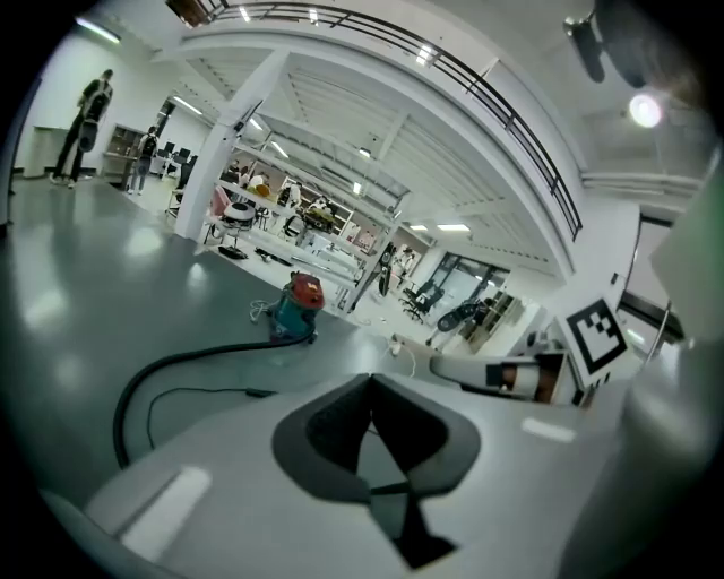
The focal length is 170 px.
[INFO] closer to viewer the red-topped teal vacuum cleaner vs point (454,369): point (454,369)
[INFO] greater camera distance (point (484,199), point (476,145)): point (484,199)
